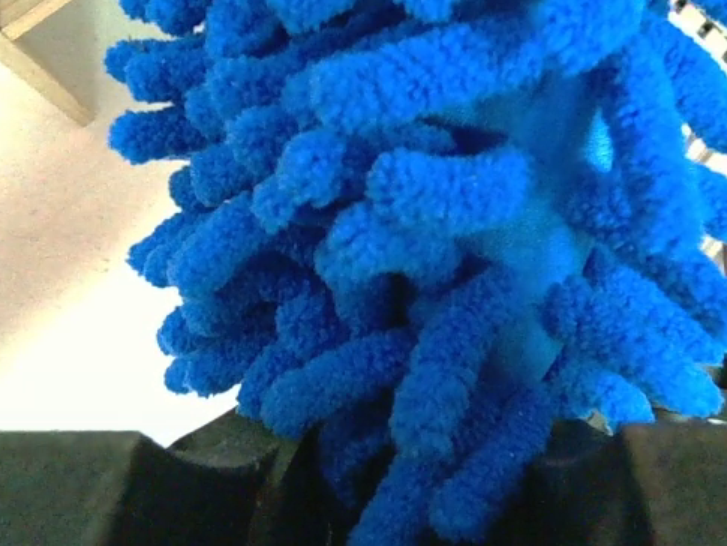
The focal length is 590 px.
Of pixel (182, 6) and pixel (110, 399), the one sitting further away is pixel (110, 399).
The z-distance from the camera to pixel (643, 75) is 66 millimeters.
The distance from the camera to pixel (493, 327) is 73 millimeters.
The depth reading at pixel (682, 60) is 75 millimeters.
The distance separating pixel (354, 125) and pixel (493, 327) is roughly 30 millimeters.
